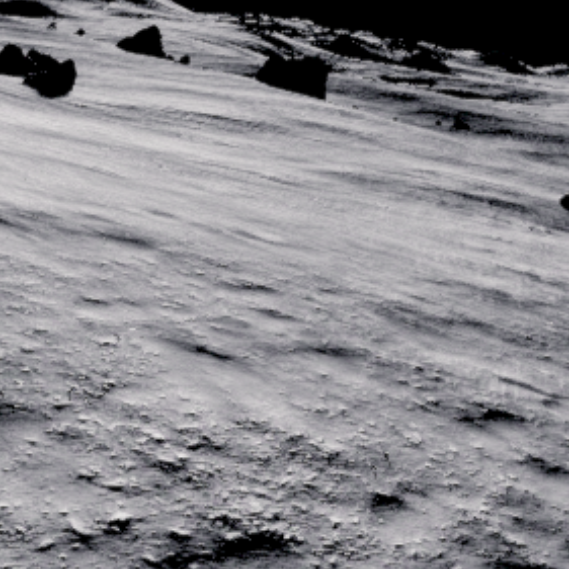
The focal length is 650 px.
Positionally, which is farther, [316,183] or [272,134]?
[272,134]

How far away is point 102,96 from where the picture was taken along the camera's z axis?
4727cm

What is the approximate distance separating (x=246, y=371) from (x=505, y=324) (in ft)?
22.3

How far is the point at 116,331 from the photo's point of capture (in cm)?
717

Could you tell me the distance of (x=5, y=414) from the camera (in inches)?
206

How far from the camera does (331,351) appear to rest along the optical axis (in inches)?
326

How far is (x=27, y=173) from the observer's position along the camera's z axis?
13.6m

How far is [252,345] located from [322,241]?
7.74m

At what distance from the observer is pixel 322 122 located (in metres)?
55.3

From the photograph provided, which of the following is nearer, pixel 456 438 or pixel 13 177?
pixel 456 438

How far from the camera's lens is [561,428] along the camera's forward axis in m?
7.61

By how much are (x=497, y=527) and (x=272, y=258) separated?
7.56 m

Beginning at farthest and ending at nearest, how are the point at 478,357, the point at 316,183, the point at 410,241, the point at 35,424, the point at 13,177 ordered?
the point at 316,183, the point at 410,241, the point at 13,177, the point at 478,357, the point at 35,424

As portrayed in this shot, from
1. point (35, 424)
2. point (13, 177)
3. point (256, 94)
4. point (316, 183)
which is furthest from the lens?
point (256, 94)

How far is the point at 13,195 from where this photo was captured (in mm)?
11585

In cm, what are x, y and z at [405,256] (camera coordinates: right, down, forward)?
(308, -70, 1596)

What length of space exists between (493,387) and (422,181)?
26.6 meters

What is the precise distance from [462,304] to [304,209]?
774cm

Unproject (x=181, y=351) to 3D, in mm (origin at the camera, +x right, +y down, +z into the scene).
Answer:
(-1019, 718, 7098)

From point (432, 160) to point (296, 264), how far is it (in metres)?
34.4

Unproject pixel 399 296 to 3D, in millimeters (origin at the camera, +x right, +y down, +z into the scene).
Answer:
(2193, 234, 11932)

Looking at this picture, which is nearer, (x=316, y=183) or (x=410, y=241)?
(x=410, y=241)

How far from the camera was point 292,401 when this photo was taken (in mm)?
6640
